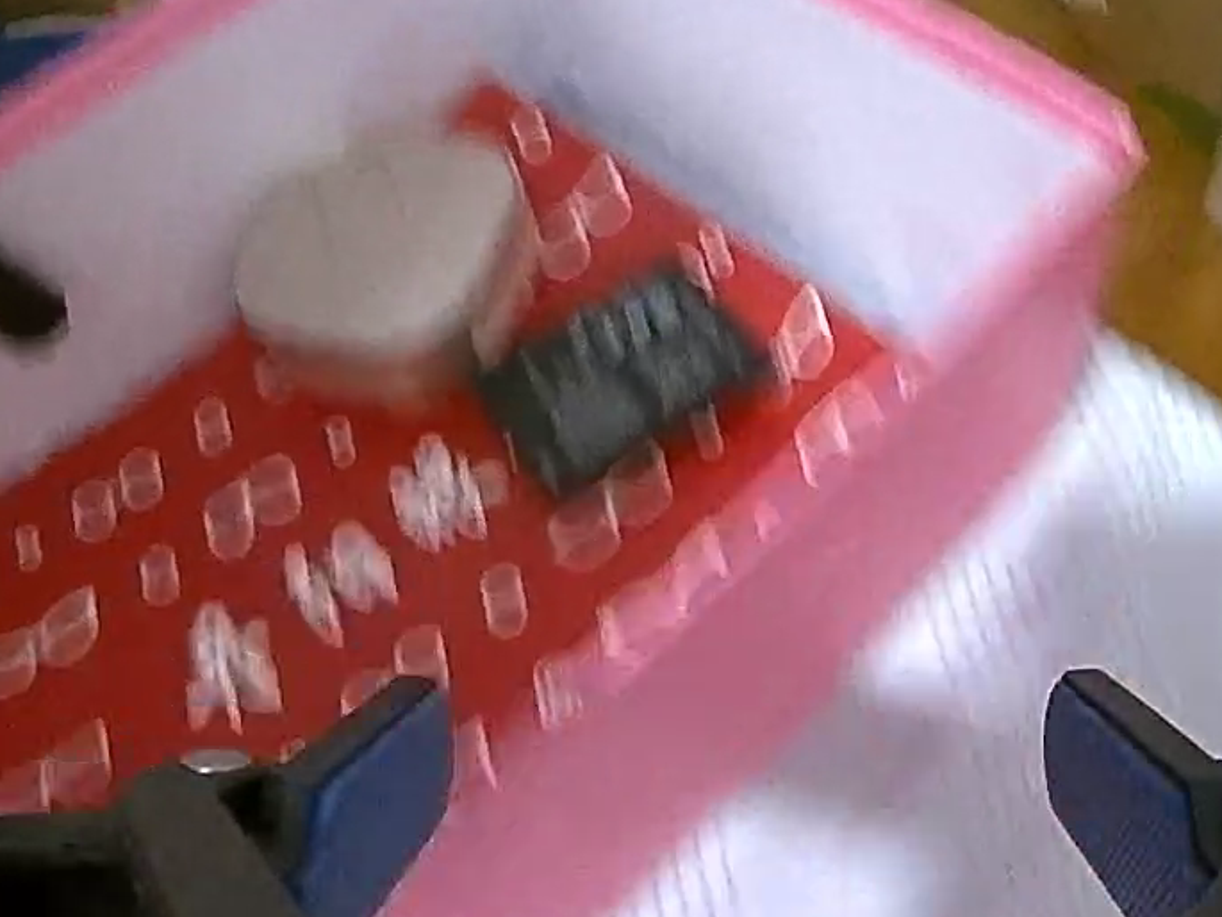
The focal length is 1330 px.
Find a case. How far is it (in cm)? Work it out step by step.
Pixel: (377, 282)
Edges: (264, 349), (525, 194)
Apparent size = sqrt((525 - 264)^2 + (349 - 194)^2) = 304 px
True size: about 7.9 cm
Distance = focal length * true size / apparent size = 1330 * 7.9 / 304 = 34.6 cm
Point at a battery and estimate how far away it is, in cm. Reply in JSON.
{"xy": [621, 368], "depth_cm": 32.9}
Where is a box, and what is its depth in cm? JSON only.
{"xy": [725, 664], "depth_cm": 21.9}
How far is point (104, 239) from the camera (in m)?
0.309
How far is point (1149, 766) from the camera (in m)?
0.103
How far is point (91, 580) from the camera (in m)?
0.298
